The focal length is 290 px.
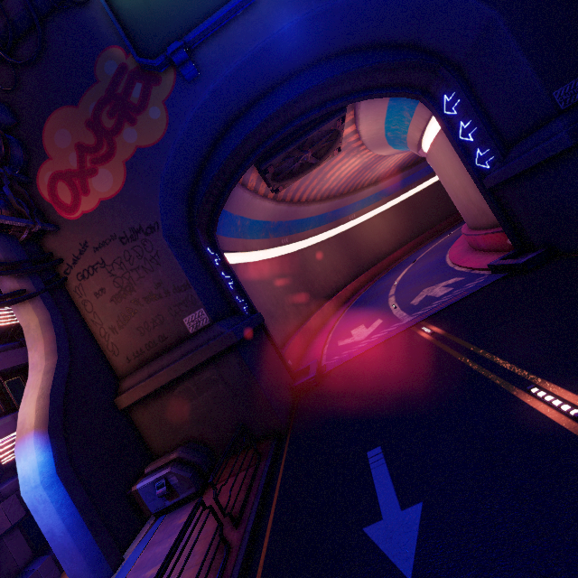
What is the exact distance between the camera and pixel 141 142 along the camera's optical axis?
35.2ft

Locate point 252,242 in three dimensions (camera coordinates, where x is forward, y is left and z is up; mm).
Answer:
(22594, 2860, 3636)

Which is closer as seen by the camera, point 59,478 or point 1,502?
point 59,478

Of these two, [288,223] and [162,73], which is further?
[288,223]

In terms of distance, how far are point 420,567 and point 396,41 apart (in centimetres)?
1593

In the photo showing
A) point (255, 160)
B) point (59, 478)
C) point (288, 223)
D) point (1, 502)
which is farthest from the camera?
point (288, 223)

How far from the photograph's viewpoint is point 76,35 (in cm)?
1079

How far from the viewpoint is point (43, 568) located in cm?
889

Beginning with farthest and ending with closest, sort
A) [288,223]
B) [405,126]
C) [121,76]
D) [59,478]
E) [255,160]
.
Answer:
[288,223], [405,126], [255,160], [121,76], [59,478]

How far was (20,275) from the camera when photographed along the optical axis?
9.86 m

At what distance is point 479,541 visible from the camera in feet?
12.8

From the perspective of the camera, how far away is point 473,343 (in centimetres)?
883

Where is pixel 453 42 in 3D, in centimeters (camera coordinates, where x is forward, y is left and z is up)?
(1079, -615, 919)

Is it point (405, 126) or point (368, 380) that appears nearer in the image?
point (368, 380)

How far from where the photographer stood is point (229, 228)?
1880cm

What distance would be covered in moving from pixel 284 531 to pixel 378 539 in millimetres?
2250

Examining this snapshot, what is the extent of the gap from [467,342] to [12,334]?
17.5m

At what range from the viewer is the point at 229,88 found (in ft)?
36.1

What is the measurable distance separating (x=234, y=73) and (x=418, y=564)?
45.6 feet

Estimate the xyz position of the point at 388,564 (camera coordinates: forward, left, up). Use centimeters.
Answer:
(427, -148, -408)

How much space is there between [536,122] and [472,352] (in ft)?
27.2

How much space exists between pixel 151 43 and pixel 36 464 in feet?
43.6

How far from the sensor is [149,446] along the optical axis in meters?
10.9
